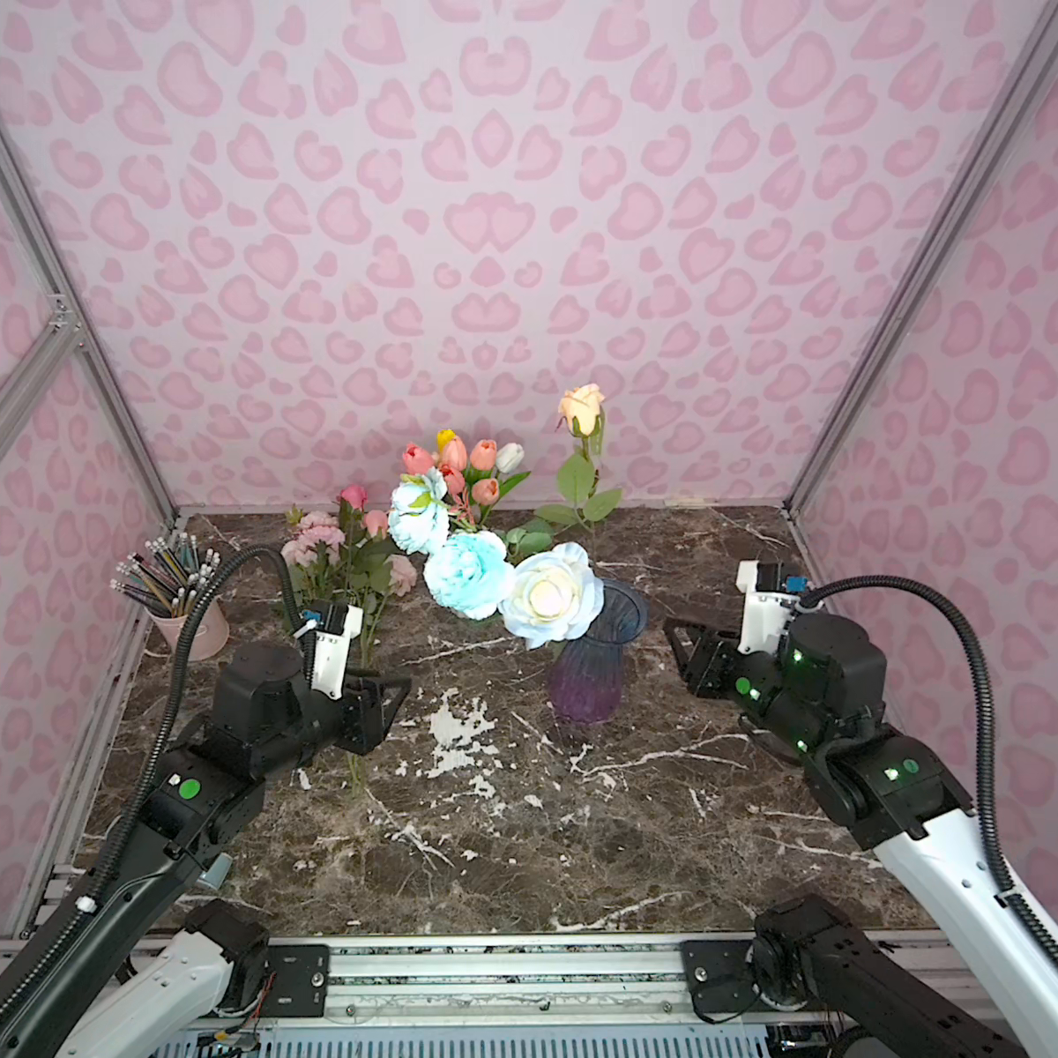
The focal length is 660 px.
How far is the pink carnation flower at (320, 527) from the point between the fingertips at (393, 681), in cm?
42.6
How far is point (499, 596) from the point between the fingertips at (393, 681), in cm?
21.4
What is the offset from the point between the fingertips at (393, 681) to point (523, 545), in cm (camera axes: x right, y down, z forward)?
12.9, -14.6, -12.0
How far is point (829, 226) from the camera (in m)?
0.893
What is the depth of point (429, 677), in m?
1.010
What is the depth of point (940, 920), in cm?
47.0
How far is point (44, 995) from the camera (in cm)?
41.9
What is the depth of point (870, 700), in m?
0.519
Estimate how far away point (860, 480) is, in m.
1.097
